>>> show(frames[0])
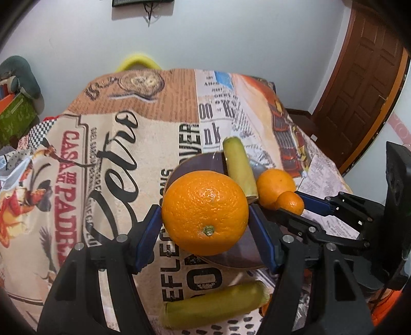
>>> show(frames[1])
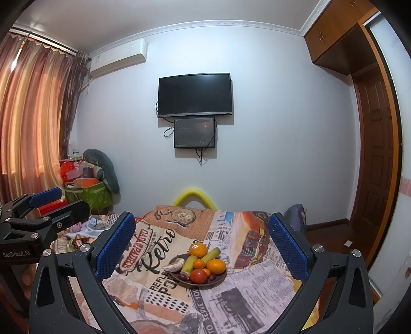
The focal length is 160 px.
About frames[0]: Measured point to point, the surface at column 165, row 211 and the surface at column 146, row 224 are 1.9cm apart.
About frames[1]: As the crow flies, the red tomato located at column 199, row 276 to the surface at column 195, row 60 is 179.8cm.
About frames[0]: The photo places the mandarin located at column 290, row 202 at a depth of 15.0cm.
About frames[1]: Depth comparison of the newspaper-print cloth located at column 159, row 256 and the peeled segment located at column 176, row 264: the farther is the newspaper-print cloth.
